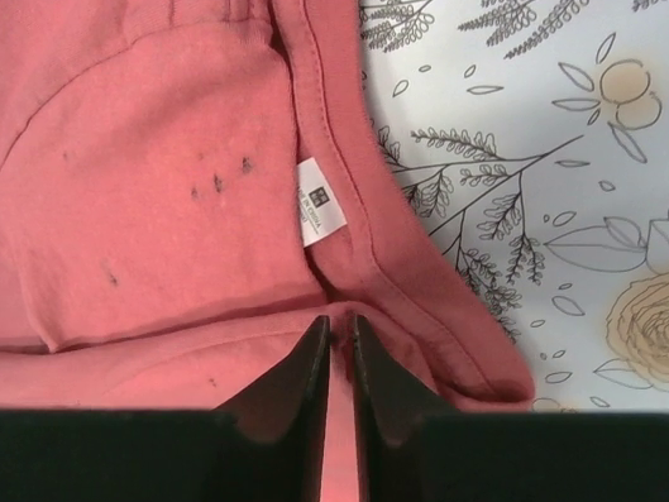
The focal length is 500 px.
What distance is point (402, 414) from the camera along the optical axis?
77 millimetres

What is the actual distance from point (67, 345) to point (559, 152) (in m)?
0.27

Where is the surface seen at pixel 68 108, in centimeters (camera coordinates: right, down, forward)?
(-10.4, -5.6, 19.6)

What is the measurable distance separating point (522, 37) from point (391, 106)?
3.9cm

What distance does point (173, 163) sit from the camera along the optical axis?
0.19m

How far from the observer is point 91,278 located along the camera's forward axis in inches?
9.51

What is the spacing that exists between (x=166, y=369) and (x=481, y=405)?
146mm

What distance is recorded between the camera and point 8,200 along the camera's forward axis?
245 mm

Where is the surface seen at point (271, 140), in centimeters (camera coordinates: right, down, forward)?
(-2.0, -3.6, 16.3)

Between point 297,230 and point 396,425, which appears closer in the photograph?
point 396,425

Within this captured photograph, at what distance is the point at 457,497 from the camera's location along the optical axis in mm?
35

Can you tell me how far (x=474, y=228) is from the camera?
5.92 inches

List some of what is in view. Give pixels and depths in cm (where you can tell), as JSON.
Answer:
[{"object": "white label", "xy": [315, 202], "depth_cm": 16.3}, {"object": "collar band", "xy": [319, 92]}]

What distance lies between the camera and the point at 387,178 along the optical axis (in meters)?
0.15

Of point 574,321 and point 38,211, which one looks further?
point 38,211

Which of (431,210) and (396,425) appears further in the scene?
(431,210)

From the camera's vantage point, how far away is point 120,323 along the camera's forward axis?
0.24 meters

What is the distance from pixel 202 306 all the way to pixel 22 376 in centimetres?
16.9
